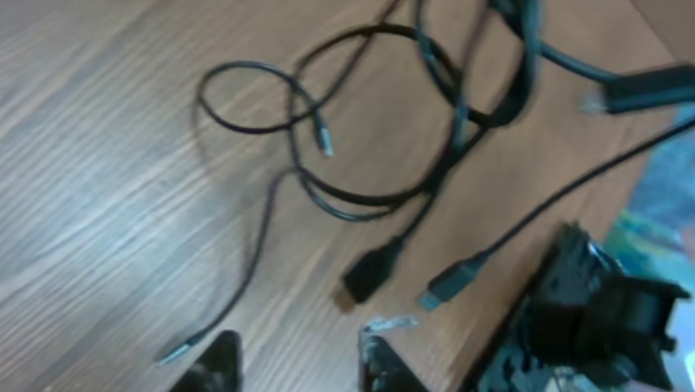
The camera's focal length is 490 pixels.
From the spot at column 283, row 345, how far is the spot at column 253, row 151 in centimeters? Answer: 18.1 cm.
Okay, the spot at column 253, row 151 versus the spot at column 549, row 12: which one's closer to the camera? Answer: The spot at column 253, row 151.
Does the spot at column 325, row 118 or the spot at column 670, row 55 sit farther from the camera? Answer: The spot at column 670, row 55.
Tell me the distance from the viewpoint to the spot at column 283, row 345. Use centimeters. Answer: 43.5 cm.
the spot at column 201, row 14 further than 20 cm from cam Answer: Yes.
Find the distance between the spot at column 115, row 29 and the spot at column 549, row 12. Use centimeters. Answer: 57.7 cm.
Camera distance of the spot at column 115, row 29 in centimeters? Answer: 42.2 cm.
